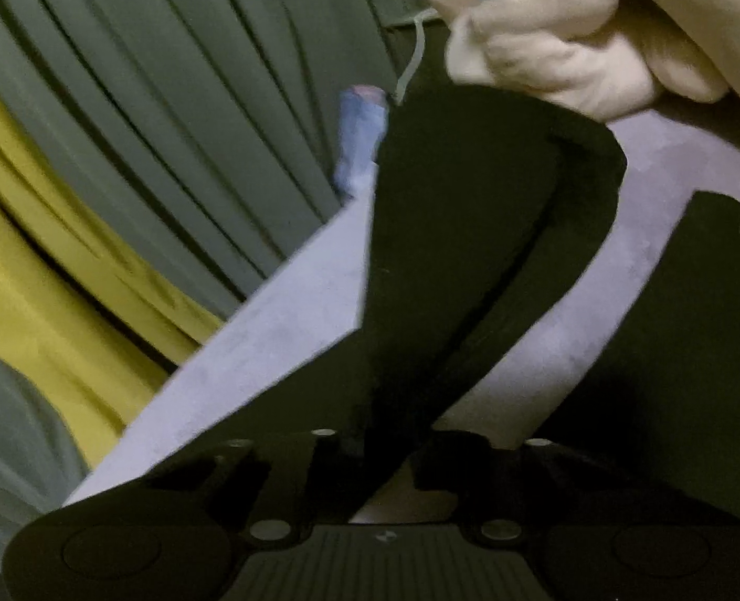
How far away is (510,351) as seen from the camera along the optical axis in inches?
6.83

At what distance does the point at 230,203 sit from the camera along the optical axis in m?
0.854

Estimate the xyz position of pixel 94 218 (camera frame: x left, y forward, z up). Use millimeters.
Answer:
(555, 647, 176)

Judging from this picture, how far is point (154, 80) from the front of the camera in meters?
0.632

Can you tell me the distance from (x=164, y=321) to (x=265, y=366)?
659mm

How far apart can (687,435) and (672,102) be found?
1.034 feet

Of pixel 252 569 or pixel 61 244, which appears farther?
pixel 61 244

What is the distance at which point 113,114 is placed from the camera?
0.594 meters

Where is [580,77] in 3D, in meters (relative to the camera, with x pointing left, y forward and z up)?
(-0.151, 0.229, 0.169)

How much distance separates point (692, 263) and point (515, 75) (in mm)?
212

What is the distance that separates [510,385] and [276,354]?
0.517ft

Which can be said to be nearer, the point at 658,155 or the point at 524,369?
the point at 524,369

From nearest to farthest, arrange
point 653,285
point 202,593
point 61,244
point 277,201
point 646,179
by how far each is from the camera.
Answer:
point 202,593 → point 653,285 → point 646,179 → point 61,244 → point 277,201

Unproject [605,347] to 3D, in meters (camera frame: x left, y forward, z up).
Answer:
(-0.106, 0.155, -0.020)

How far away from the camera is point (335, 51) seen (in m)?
0.924

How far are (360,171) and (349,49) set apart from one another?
372 millimetres

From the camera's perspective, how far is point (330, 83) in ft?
3.113

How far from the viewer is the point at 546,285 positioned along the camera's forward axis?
0.175 m

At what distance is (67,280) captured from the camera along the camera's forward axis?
23.98 inches

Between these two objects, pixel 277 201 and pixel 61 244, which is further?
pixel 277 201

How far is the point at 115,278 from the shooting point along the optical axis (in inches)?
27.07

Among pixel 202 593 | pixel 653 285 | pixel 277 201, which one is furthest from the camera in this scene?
pixel 277 201

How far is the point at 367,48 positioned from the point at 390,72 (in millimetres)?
115
